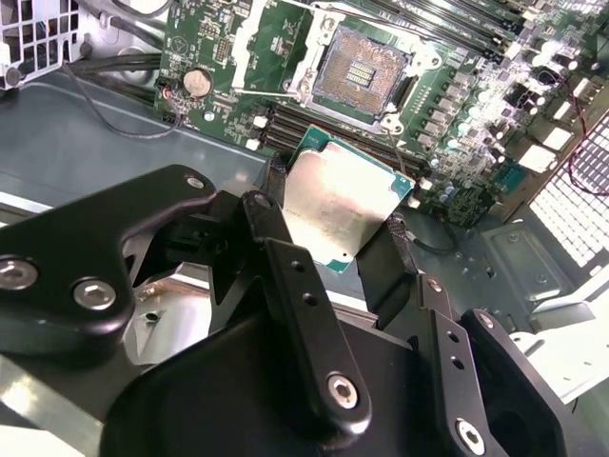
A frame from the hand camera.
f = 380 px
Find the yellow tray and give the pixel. I can't see the yellow tray here.
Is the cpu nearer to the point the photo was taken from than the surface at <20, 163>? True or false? True.
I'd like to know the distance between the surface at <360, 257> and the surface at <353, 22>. About 18.5cm.
